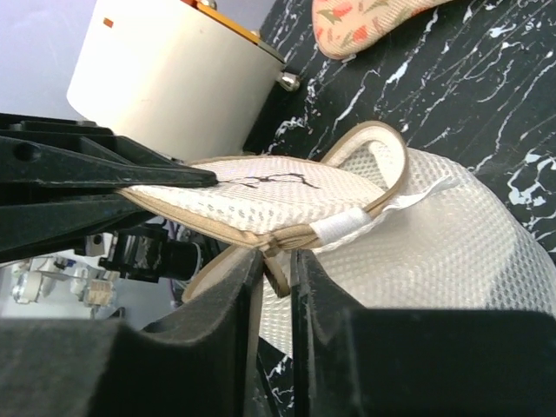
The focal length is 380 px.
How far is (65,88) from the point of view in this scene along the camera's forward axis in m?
0.684

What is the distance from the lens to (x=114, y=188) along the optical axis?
0.179 m

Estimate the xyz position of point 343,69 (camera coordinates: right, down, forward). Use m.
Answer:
(0.082, -0.172, 0.464)

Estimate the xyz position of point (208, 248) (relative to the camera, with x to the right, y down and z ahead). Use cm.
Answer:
(-11.0, 6.3, 61.0)

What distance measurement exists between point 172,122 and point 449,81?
11.96 inches

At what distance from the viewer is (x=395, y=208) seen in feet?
0.598

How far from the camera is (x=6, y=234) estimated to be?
6.46 inches

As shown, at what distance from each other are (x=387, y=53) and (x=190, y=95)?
22.8 cm

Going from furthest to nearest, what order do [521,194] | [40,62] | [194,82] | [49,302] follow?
[49,302] → [40,62] → [194,82] → [521,194]

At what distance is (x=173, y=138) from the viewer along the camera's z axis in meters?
0.462

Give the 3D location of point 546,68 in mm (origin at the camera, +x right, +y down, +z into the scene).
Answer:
(203, -106, 271)

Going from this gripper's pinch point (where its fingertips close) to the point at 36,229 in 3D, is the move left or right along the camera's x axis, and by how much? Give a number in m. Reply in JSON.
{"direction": "left", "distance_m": 0.105}

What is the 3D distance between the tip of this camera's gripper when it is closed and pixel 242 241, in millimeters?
18

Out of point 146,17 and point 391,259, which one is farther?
point 146,17

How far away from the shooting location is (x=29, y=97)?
675 millimetres

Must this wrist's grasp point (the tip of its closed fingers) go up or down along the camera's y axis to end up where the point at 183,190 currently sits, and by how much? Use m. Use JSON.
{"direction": "up", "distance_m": 0.027}

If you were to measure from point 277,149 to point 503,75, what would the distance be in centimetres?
30.2

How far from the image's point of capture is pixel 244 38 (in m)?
0.439

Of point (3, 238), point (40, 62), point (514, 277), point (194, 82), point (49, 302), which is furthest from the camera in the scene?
point (49, 302)

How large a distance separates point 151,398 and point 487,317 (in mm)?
35

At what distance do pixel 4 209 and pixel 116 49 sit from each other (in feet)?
1.041

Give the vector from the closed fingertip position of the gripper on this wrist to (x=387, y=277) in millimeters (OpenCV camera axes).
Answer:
(54, 15, 32)

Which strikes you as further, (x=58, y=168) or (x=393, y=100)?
(x=393, y=100)

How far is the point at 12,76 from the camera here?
64.9 centimetres

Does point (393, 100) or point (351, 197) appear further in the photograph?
point (393, 100)

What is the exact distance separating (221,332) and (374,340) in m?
0.039

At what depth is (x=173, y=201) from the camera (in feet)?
0.560
